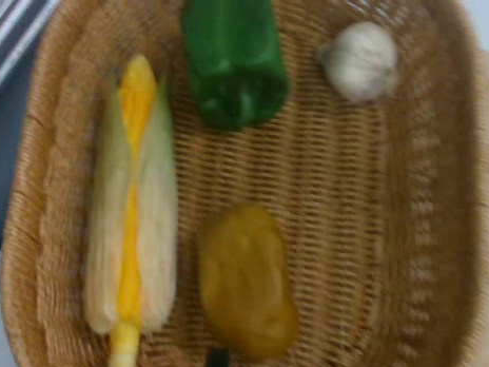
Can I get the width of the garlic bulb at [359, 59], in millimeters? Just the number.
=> 48
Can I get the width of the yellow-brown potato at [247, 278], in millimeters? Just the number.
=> 52
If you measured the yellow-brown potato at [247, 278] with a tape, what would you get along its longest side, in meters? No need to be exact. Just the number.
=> 0.09
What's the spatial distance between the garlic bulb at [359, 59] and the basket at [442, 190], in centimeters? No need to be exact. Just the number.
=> 10
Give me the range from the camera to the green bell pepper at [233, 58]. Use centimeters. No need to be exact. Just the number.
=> 38
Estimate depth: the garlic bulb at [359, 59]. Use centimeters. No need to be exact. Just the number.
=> 40
